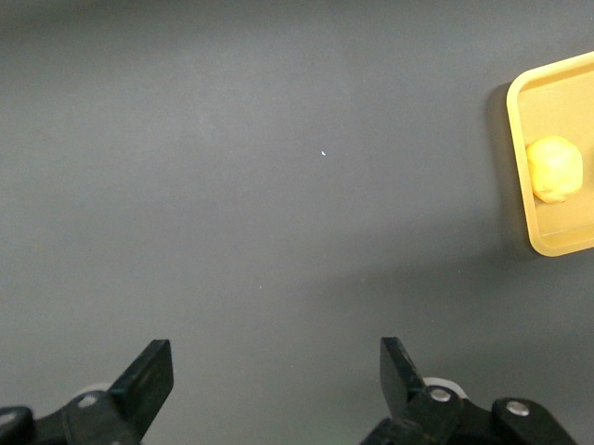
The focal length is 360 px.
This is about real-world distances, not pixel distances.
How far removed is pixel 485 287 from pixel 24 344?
0.75 m

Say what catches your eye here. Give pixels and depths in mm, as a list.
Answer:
- potato (554, 169): 470 mm

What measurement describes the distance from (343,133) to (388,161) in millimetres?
77

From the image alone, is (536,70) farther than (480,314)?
No

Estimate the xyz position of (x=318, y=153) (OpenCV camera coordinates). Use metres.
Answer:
(0.028, -0.107, 0.524)

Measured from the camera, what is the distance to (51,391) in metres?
0.60

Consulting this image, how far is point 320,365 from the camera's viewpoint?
1.920 feet

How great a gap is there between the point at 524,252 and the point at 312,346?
1.180 feet

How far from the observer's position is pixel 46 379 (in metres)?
0.60

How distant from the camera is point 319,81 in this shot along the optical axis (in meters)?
0.51

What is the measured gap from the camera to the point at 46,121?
52.4cm

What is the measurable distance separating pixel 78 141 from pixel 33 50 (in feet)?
0.44

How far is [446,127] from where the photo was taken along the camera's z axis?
514 mm

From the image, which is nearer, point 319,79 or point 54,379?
point 319,79

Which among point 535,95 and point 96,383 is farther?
point 96,383

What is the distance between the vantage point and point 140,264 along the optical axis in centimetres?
56.0

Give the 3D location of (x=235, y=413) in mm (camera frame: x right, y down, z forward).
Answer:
(-109, 317, 605)

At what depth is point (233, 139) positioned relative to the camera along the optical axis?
20.60 inches
